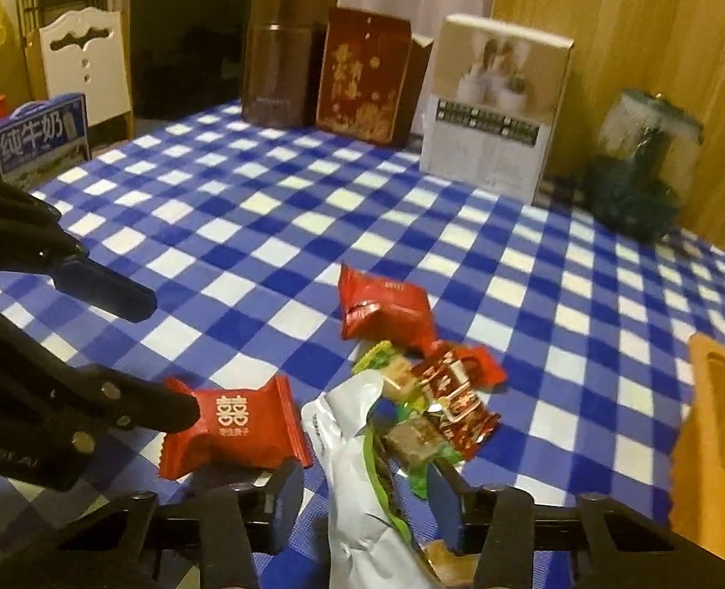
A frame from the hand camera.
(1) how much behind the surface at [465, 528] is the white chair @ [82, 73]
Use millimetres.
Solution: Roughly 991 millimeters.
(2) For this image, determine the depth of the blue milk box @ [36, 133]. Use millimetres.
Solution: About 659 millimeters.
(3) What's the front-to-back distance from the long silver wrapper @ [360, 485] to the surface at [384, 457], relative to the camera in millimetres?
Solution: The surface at [384, 457] is farther by 29 millimeters.
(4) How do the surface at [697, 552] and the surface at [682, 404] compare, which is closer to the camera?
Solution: Closer: the surface at [697, 552]
